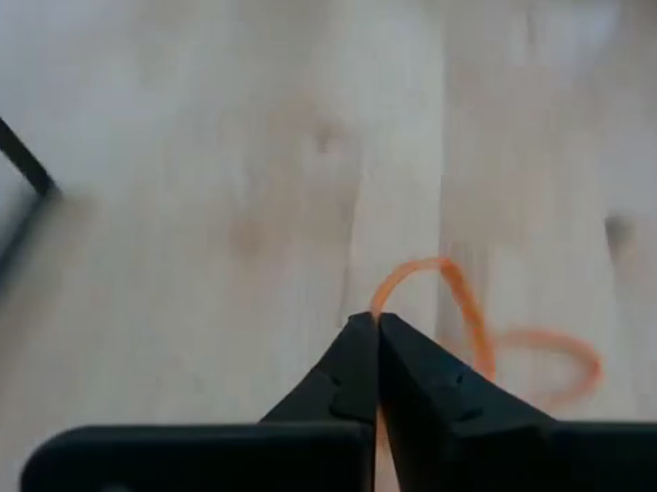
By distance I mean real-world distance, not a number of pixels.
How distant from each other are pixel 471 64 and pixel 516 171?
95 millimetres

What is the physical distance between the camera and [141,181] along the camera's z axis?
25.2 cm

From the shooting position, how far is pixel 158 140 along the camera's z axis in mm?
267

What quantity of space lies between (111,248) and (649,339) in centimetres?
27.4

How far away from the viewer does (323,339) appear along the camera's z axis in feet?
0.685

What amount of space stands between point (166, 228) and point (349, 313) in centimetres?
10.8

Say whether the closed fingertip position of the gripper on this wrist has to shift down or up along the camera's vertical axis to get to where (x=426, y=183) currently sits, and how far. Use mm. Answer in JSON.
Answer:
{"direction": "up", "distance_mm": 56}

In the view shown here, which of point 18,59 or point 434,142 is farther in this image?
point 18,59

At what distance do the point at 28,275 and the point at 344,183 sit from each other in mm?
170

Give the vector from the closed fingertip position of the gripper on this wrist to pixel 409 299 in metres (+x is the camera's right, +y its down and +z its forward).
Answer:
(0.029, 0.007, 0.110)

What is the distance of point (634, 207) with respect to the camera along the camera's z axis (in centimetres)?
25.0

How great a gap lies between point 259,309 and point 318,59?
0.185 metres

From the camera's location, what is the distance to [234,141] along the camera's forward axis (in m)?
0.268

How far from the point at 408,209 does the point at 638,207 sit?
0.439ft

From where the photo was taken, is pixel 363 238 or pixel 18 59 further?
pixel 18 59

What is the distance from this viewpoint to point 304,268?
227 mm

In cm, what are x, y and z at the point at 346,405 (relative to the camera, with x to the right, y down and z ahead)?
(0.3, 2.2, 6.2)

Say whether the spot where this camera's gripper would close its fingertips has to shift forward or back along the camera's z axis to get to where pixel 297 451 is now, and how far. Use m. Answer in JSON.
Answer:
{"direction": "back", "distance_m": 0.075}

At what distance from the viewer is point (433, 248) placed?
0.234 meters

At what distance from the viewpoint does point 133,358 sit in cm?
20.3

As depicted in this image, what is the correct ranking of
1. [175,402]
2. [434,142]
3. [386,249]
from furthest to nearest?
[434,142] → [386,249] → [175,402]

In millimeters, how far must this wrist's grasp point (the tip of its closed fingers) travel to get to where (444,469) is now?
52

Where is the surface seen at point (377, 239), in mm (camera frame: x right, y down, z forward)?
(26, -3, 236)

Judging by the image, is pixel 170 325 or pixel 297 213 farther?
pixel 297 213

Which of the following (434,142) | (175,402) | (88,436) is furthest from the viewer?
(434,142)

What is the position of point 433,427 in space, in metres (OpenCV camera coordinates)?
(0.015, 0.026, 0.062)

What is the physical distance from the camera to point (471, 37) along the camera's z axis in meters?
0.321
